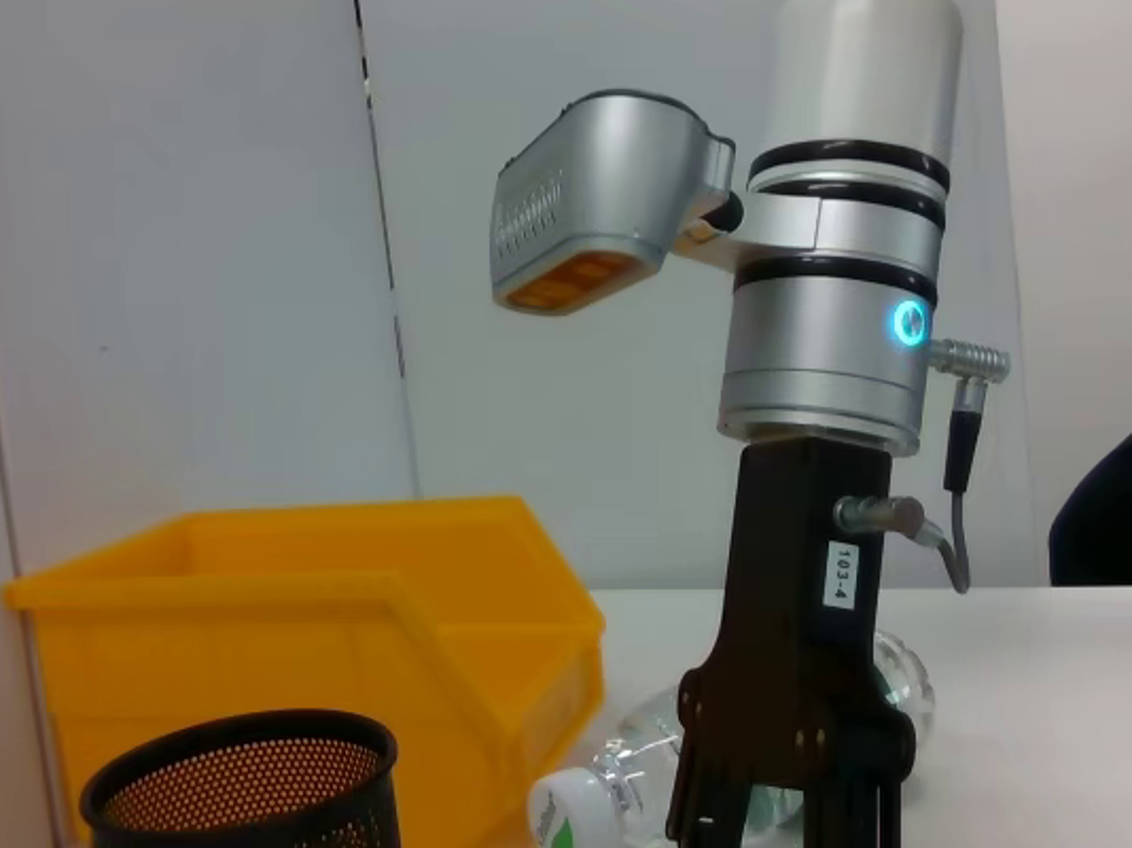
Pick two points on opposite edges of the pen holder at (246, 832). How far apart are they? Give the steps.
Actual size ≈ 7.9 cm
Edges: (83, 813), (397, 813)
Size in pixels = 397 − 83 = 314 px
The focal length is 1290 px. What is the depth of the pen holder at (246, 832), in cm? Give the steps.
Distance from the camera = focal length × actual size / size in pixels = 1290 × 7.9 / 314 = 32.5 cm
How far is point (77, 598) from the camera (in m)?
0.530
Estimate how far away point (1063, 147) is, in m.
1.842
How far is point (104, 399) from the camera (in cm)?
61.4
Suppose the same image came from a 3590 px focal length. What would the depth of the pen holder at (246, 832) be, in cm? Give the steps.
Distance from the camera = focal length × actual size / size in pixels = 3590 × 7.9 / 314 = 90.3 cm
